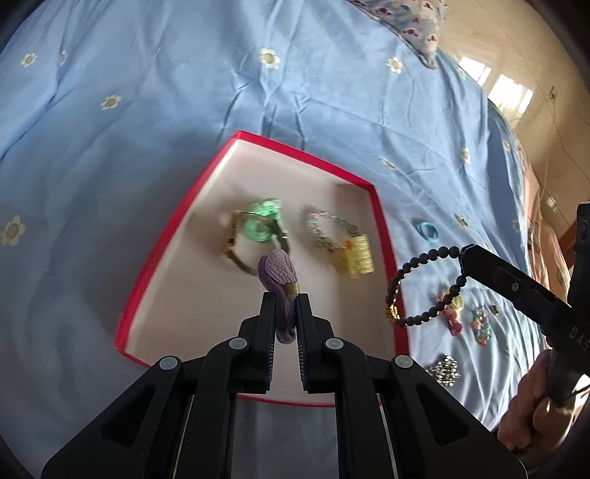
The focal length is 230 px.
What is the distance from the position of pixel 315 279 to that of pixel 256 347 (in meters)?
0.13

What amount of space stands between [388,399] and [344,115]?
49.3 centimetres

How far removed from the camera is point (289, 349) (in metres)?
0.16

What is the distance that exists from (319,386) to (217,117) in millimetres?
408

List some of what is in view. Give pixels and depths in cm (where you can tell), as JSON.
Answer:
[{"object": "gold cuff", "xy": [359, 258], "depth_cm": 20.4}, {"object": "blue ring", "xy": [428, 230]}, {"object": "pale beaded chain", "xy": [328, 225]}, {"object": "dark beaded bracelet", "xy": [424, 287]}, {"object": "red-rimmed box", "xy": [154, 254], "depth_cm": 13.6}, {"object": "purple hair tie", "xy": [277, 272]}]

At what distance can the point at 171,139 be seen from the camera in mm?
279

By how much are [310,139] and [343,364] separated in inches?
14.07

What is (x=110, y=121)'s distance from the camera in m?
0.26

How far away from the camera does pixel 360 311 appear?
195 mm

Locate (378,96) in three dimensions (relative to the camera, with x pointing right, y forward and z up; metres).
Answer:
(0.219, 0.417, 0.340)

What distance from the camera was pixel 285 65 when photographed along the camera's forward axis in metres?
0.35

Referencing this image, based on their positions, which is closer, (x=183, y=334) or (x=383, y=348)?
(x=183, y=334)

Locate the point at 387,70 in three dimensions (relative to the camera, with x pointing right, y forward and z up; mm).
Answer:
(248, 389, 416)

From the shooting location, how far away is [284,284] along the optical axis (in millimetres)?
124

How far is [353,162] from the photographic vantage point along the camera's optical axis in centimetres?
34.9

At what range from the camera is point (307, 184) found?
29.0 centimetres

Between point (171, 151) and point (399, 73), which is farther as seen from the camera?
point (399, 73)

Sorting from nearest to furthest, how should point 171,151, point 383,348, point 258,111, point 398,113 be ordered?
1. point 383,348
2. point 171,151
3. point 258,111
4. point 398,113
